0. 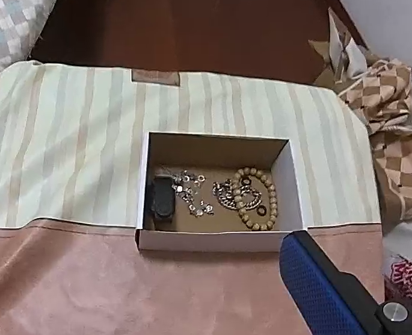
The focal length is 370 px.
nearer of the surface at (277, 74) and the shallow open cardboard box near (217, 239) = shallow open cardboard box near (217, 239)
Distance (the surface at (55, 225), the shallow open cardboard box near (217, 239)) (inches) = 7.3
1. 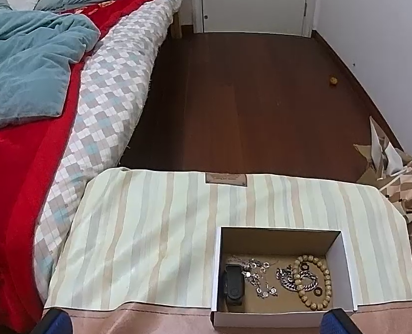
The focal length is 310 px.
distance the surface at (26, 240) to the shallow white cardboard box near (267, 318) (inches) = 15.1
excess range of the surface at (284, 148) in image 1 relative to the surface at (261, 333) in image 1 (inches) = 37.3
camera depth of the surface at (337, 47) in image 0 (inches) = 39.8
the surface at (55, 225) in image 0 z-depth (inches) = 15.7
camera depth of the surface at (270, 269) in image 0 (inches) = 17.2
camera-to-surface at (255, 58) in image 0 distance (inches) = 50.4
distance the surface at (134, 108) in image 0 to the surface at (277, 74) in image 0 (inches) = 34.1
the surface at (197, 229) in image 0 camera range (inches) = 17.6
